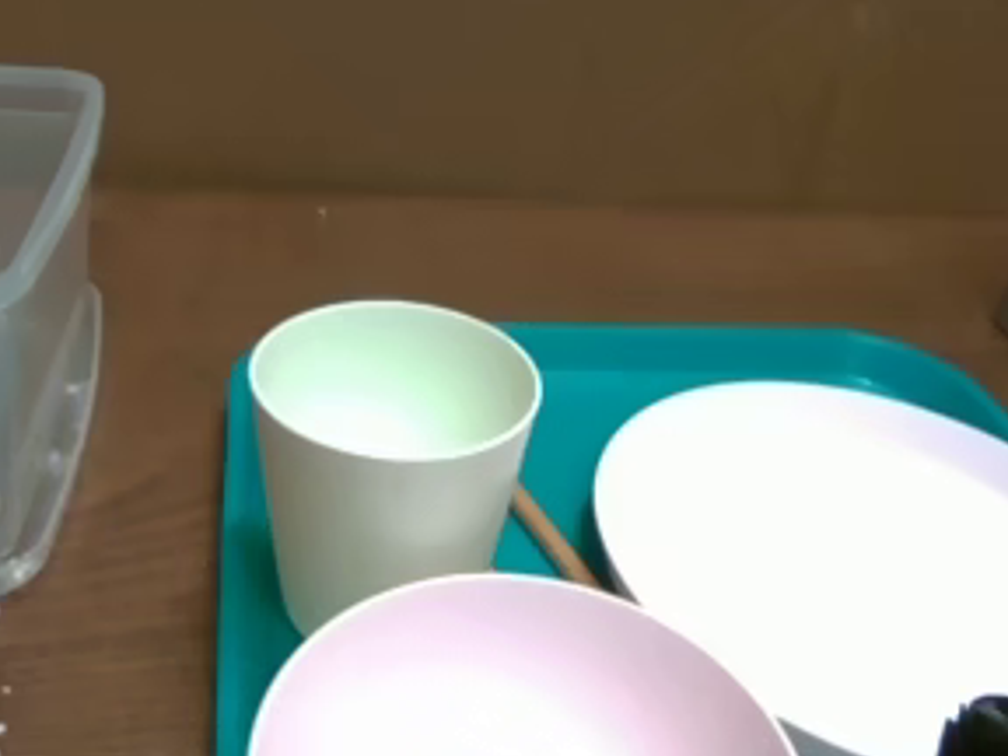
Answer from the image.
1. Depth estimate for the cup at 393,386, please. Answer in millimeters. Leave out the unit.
334
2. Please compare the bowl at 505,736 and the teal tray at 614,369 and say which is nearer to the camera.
bowl
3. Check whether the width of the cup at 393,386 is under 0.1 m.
Yes.
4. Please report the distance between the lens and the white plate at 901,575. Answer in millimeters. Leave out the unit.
373
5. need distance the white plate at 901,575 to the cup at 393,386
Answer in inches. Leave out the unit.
7.2
